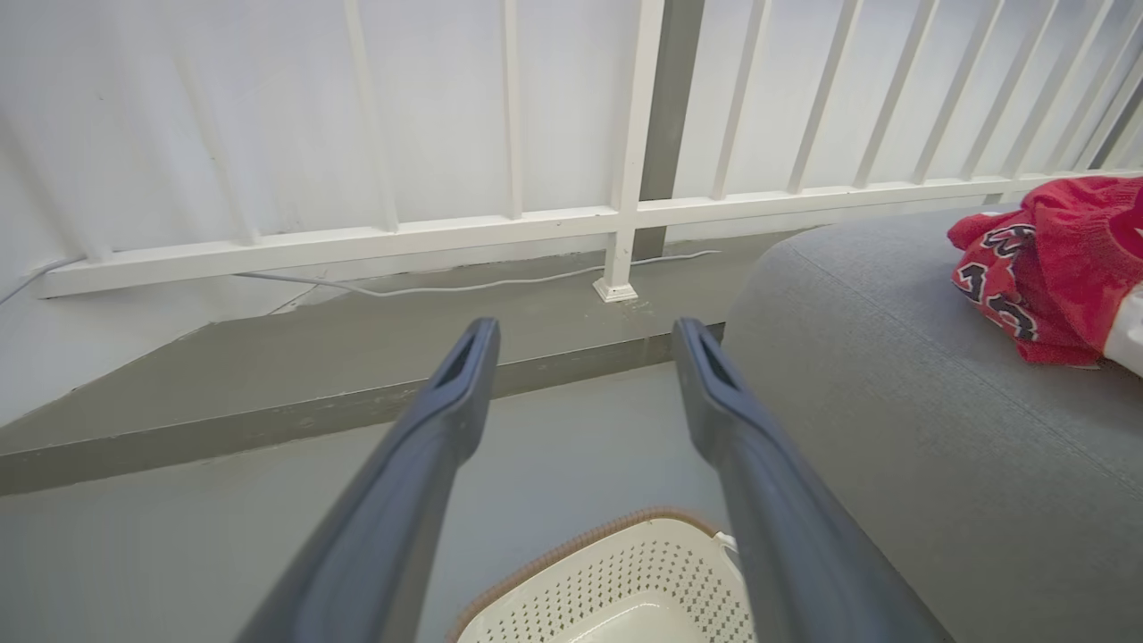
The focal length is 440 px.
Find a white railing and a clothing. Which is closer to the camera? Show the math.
White railing: pixel (615, 213), depth: about 78.2 cm
Clothing: pixel (1046, 268), depth: about 33.3 cm
Depths: 33.3 < 78.2
Closer to the camera: clothing
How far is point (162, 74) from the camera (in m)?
0.590
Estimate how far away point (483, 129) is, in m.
0.873
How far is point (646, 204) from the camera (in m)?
0.820
